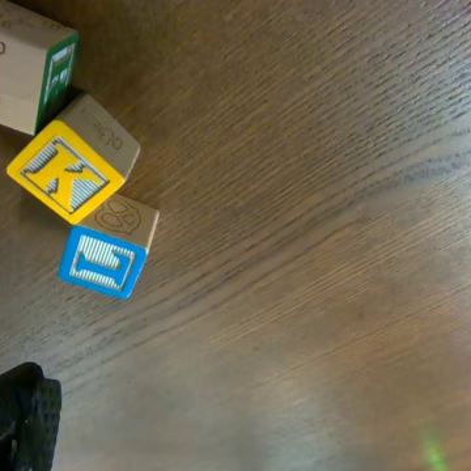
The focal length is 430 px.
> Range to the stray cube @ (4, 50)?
12.3cm from the camera.
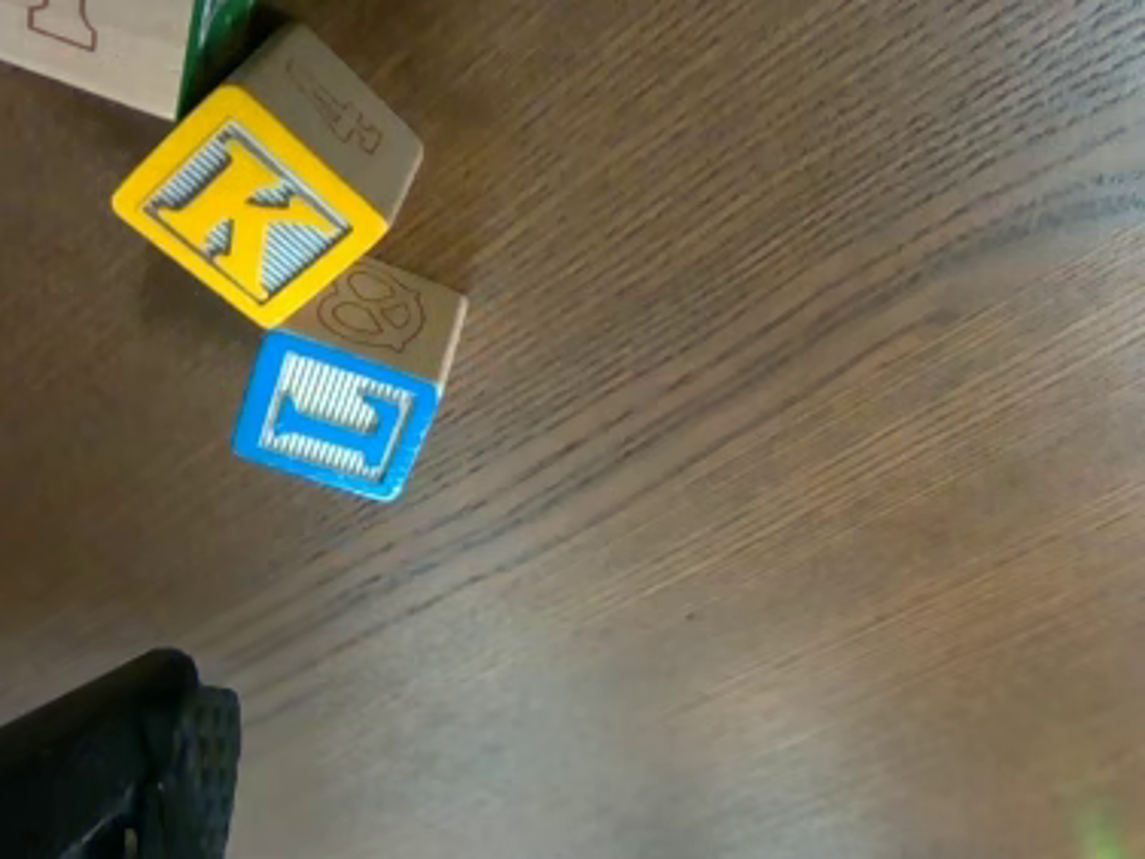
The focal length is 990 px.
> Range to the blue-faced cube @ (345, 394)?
16.7cm from the camera.
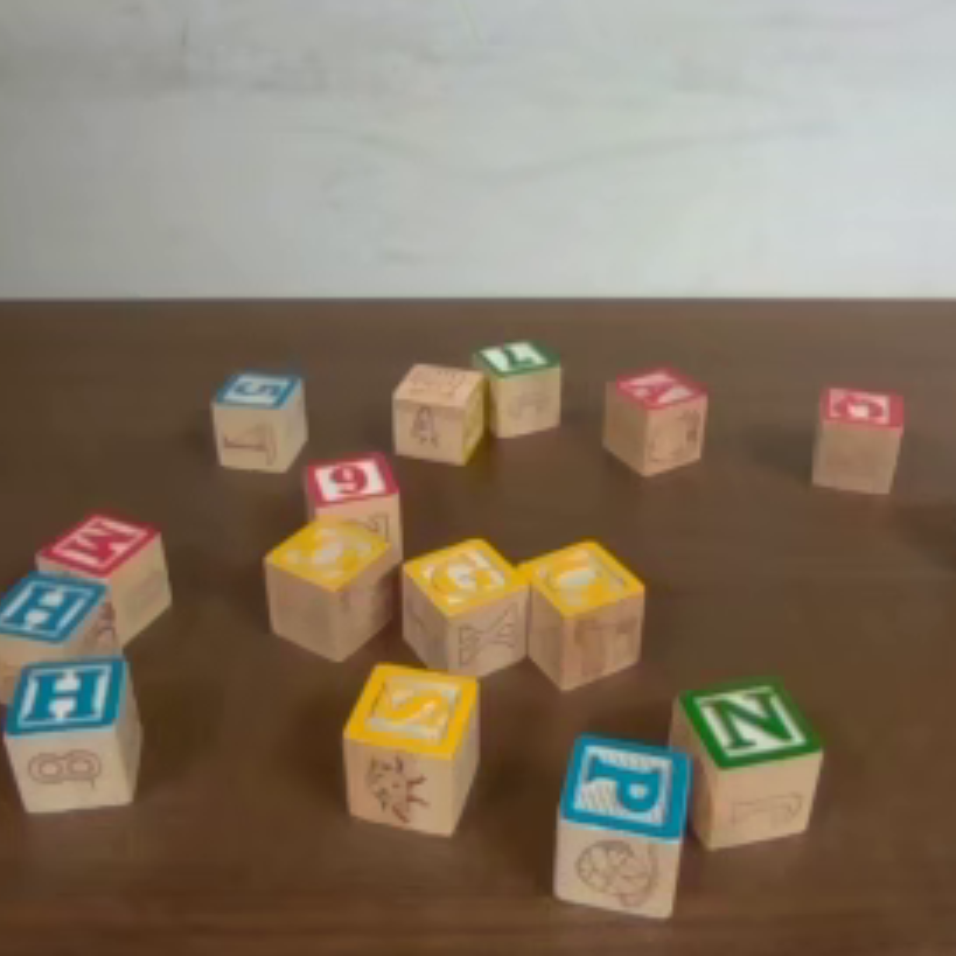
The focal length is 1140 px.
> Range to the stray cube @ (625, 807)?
27.8cm from the camera.
